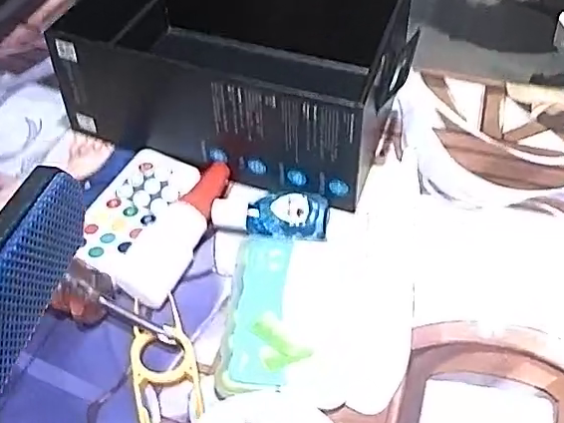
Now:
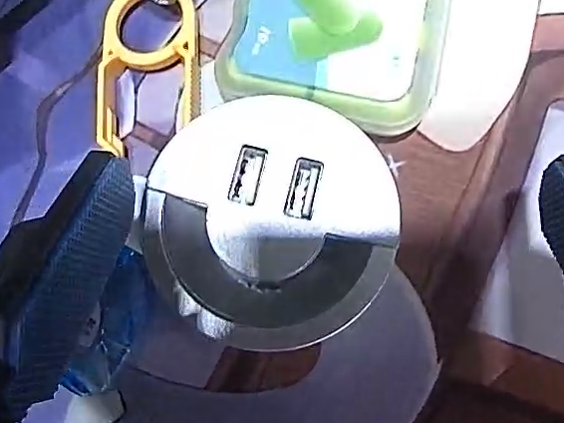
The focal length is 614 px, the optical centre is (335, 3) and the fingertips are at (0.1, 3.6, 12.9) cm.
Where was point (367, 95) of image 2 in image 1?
[311, 388]
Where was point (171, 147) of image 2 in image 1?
out of view
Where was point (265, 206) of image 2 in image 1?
out of view
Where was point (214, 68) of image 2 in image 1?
[213, 380]
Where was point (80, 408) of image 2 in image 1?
out of view
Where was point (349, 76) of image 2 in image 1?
[298, 377]
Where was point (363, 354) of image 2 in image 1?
out of view
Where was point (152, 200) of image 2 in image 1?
out of view
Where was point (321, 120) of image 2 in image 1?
[288, 403]
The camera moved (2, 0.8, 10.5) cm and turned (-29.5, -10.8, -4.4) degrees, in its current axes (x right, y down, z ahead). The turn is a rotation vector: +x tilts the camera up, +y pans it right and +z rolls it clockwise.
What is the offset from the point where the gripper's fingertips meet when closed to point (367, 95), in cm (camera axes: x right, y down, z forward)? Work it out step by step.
Same point in image 1: (311, 388)
Lens distortion: too large to triangulate
Depth by eye: about 14.0 cm
Right of the camera = (x - centre x) * depth / focal length = (367 - 335) * 14.0 / 614 = 0.7 cm
Down from the camera = (y - centre y) * depth / focal length = (95 - 3) * 14.0 / 614 = 2.1 cm
From the fingertips = (right, down, depth) - fingertips = (0.7, 2.1, 14.0) - (0.1, 3.6, 12.9) = (0.6, -1.5, 1.1) cm
Between the fingers? maybe
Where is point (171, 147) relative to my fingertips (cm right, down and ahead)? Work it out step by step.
Same point in image 1: out of view, so can't triangulate
Depth by eye: about 13.5 cm
Right of the camera: about -3.8 cm
Down from the camera: about 3.3 cm
From the fingertips = (right, down, depth) - fingertips = (-3.8, 3.3, 13.5) - (0.1, 3.6, 12.9) = (-3.9, -0.3, 0.6) cm
Between the fingers? maybe
